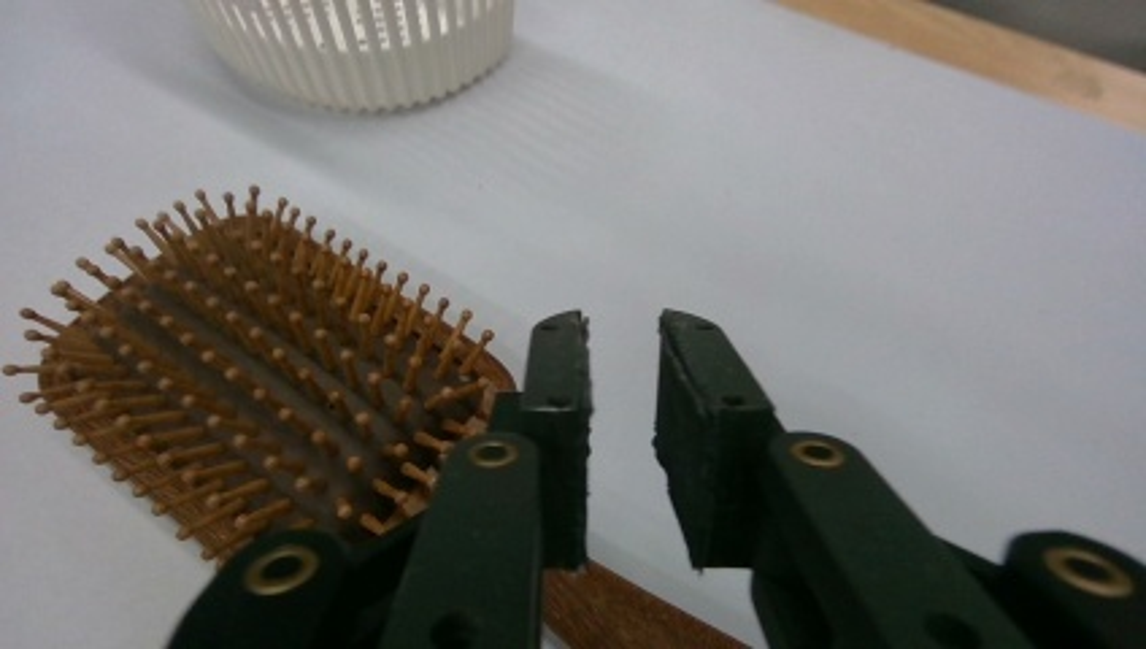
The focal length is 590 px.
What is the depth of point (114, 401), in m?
0.153
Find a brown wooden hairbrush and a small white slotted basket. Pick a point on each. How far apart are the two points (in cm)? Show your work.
Brown wooden hairbrush: pixel (268, 379), depth ≈ 16.0 cm
Small white slotted basket: pixel (355, 55), depth ≈ 22.0 cm
Gap in the image plane ≈ 11.6 cm
Depth gap = 22.0 − 16.0 = 6.0 cm
Distance = √(gap in the image plane² + depth gap²) = √(11.6² + 6.0²) = 13.1 cm
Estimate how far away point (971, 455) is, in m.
0.176
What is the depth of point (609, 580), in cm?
14.2
